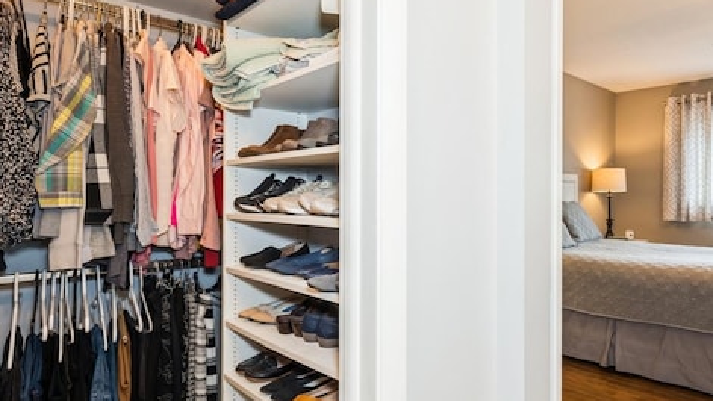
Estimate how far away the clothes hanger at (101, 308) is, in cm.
153.2
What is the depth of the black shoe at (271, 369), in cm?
140.5
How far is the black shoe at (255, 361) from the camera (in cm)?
145.1
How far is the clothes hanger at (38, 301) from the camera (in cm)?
145.4
